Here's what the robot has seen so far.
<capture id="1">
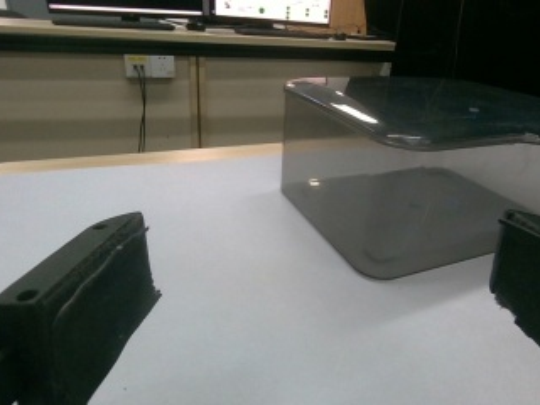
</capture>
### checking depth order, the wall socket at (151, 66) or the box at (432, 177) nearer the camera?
box

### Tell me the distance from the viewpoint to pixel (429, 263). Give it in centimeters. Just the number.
25.3

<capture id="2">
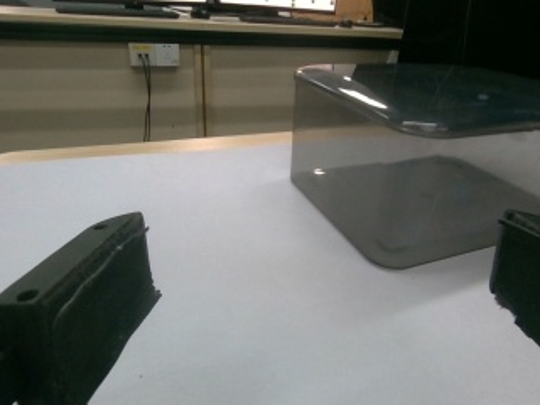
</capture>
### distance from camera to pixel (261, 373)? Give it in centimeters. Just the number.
17.4

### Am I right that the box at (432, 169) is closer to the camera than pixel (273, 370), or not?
nope

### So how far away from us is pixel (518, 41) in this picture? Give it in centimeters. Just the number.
120.9

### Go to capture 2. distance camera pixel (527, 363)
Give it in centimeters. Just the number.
18.3

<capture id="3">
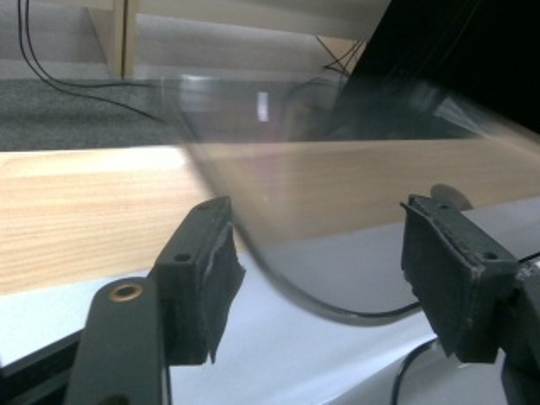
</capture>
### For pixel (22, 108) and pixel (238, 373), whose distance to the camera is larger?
pixel (22, 108)

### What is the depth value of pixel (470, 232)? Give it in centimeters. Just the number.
8.0

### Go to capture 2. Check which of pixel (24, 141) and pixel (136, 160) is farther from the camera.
pixel (24, 141)

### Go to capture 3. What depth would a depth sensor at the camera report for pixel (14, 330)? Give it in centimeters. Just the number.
14.1

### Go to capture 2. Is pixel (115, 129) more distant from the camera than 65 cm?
yep

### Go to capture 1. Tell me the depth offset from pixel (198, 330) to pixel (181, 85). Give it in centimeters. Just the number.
121.9

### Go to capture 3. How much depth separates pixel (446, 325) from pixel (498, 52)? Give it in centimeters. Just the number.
102.9

